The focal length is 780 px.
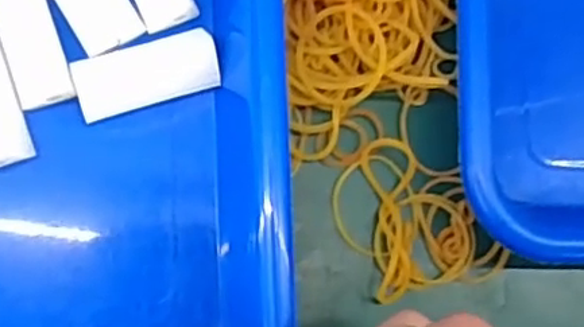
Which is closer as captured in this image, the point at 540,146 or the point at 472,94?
the point at 472,94

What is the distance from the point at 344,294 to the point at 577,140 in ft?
0.336

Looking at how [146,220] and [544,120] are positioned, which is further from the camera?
[544,120]

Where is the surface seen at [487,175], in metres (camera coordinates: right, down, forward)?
(0.063, 0.004, 0.255)

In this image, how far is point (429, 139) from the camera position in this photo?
0.284m

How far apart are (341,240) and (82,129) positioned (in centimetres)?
9.5

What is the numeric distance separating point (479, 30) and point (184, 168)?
10.8 cm

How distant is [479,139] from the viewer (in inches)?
10.11

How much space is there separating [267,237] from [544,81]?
0.407 ft

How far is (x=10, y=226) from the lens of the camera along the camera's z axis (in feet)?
0.787

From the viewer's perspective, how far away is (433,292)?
27.3cm

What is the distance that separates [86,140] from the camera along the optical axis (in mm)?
249

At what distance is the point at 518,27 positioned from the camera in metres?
0.285

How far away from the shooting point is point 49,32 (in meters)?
0.247

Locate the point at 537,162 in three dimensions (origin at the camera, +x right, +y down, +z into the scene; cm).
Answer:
(8.8, -0.1, 28.6)

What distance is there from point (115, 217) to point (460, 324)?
11.6cm

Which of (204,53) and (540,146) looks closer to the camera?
(204,53)

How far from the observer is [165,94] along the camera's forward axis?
9.88 inches

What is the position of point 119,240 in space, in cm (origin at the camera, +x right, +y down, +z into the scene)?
(-5.5, 2.4, 24.7)

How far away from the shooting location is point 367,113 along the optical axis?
0.907 feet

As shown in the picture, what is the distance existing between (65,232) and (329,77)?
10.2 cm
